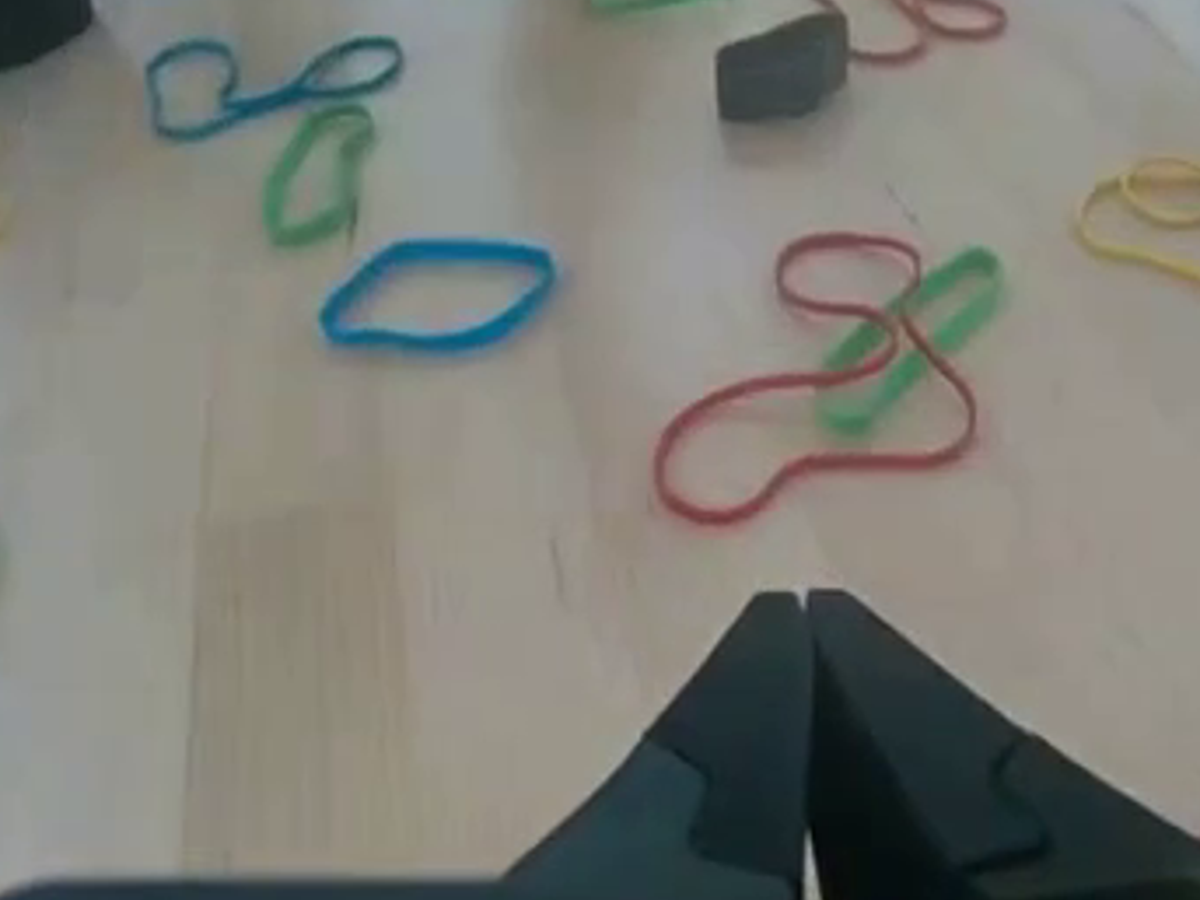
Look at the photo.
Operator: Quick question, how long is the small black block at (785, 68), in cm? Format: JSON
Robot: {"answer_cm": 4.8}
Operator: Does the small black block at (785, 68) have a width larger than 5.8 centimeters? Format: JSON
Robot: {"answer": false}
Operator: Depth of the small black block at (785, 68) from the viewer, in cm? Format: JSON
Robot: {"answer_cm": 37.8}
